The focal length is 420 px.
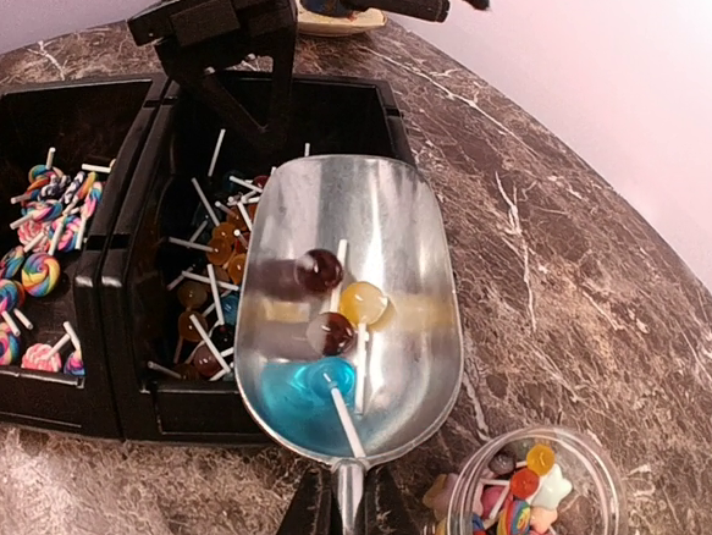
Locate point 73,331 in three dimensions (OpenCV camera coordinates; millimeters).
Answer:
(-140, 32, 174)

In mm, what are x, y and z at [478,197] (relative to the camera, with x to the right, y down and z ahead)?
(104, -60, 343)

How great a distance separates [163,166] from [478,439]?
209 mm

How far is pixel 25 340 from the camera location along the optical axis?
0.168 meters

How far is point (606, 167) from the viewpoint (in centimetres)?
45.6

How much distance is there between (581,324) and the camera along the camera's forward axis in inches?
11.13

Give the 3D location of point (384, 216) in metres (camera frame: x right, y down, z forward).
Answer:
(0.009, -0.016, 0.135)

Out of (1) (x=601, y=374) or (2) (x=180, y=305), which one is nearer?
(2) (x=180, y=305)

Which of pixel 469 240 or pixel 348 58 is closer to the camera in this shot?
pixel 469 240

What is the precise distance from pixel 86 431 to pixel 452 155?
13.89 inches

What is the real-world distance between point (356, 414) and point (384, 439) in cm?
1.0

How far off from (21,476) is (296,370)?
166 mm

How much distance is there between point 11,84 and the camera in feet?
1.017

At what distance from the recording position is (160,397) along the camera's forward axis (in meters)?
0.132

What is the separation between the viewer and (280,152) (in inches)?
9.37

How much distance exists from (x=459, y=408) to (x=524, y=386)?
0.164 feet

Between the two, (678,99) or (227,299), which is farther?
(678,99)

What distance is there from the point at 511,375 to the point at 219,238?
18.9 centimetres

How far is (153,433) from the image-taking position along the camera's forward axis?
0.440ft

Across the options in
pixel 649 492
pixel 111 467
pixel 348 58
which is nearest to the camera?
pixel 111 467

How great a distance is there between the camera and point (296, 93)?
0.698ft

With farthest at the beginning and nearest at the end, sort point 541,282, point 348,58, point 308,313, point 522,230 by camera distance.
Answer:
point 348,58 → point 522,230 → point 541,282 → point 308,313

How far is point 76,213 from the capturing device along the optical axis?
0.215 meters
